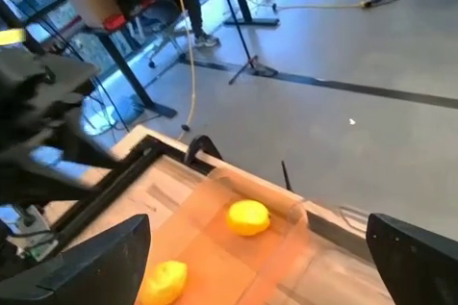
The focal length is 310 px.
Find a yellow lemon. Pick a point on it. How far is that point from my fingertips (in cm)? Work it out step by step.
Where the fingertips would meet: pixel (266, 227), depth ≈ 10.9 cm
Yellow lemon: pixel (165, 283), depth ≈ 43.9 cm
Ahead = object depth − fingertip depth = 43.9 − 10.9 = 33.0 cm
Right of the fingertips ≈ -11.1 cm
Down from the fingertips ≈ 13.5 cm
Distance = √(ahead² + right² + down²) = √(33.0² + (-11.1)² + 13.5²) = 37.3 cm
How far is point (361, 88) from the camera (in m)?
1.949
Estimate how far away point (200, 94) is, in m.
2.628
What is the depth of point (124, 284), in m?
0.087
